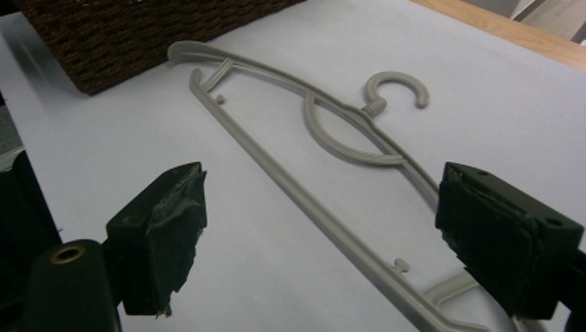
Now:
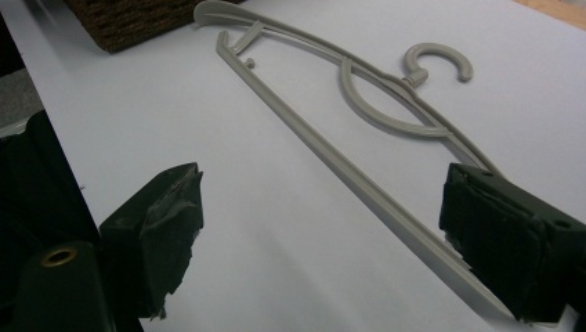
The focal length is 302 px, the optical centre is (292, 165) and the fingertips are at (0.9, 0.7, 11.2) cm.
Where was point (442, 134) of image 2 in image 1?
[398, 162]
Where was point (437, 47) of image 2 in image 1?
[396, 75]
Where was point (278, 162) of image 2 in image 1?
[244, 196]
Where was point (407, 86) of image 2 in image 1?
[365, 116]
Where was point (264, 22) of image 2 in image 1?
[233, 59]
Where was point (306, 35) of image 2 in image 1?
[272, 69]
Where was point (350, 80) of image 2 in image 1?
[313, 112]
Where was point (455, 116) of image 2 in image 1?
[412, 143]
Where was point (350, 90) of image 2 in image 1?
[313, 122]
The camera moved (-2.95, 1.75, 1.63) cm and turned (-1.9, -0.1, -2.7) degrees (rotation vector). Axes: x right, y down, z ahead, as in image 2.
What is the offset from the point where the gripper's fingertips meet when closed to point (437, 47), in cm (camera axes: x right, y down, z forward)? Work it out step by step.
In image 1: (396, 75)
Lens distortion: small
Corrected for the turn = (396, 75) rotated by (1.9, 0.1, 2.7) degrees = (402, 69)
Shift in x = 402 - 437 = -35 px
Pixels from centre = 402 - 292 = 110 px
Depth = (focal length * move right - pixels from centre * move ahead) / shift = (302 * (-2.95) - 110 * 1.63) / (-35) = (-890.9 - 179.3) / (-35) = -1070.2 / (-35) = 30.6 cm
Right of the camera ≈ 14.9 cm
Down from the camera ≈ -12.1 cm
Offset = (right, down, depth) - fingertips = (14.9, -12.1, 30.6) - (0.9, 0.7, 11.2) = (14.0, -12.8, 19.4) cm
Would the fingertips close on that exact spot? no
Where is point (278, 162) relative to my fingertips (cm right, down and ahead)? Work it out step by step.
In image 1: (244, 196)
Lens distortion: small
Corrected for the turn = (244, 196) rotated by (1.9, 0.1, 2.7) degrees = (244, 184)
Shift in x = 244 - 278 = -34 px
Pixels from centre = 244 - 292 = -48 px
Depth = (focal length * move right - pixels from centre * move ahead) / shift = (302 * (-2.95) - (-48) * 1.63) / (-34) = (-890.9 - (-78.24)) / (-34) = -812.66 / (-34) = 23.9 cm
Right of the camera = (x - centre x) * depth / focal length = (278 - 292) * 23.9 / 302 = -1.1 cm
Down from the camera = (y - centre y) * depth / focal length = (162 - 165) * 23.9 / 302 = -0.2 cm
Offset = (right, down, depth) - fingertips = (-1.1, -0.2, 23.9) - (0.9, 0.7, 11.2) = (-2.0, -0.9, 12.7) cm
Would the fingertips close on that exact spot? no
